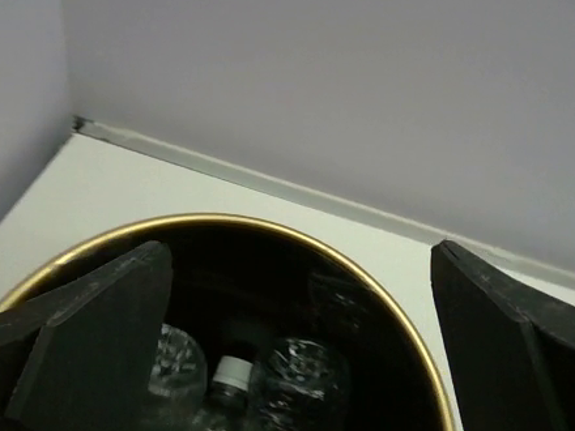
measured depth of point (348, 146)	63.3 centimeters.
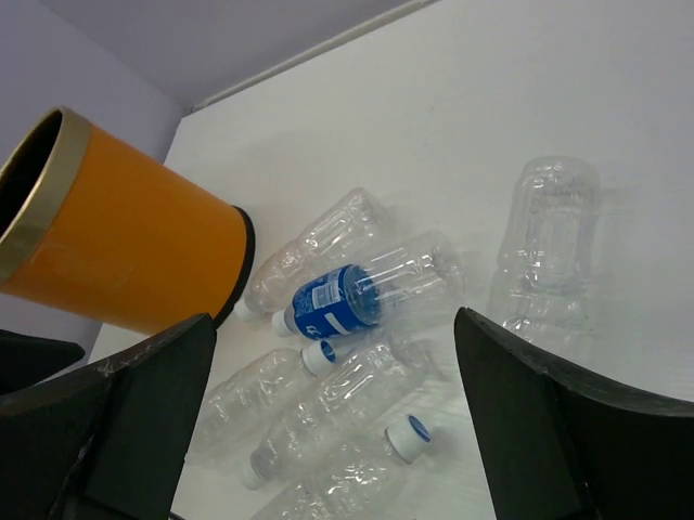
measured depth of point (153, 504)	10.1 centimeters.
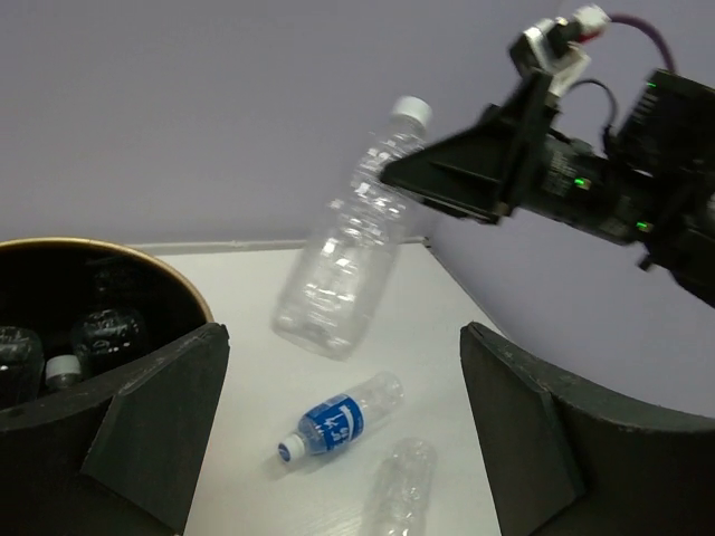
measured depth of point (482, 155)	28.4 centimeters.
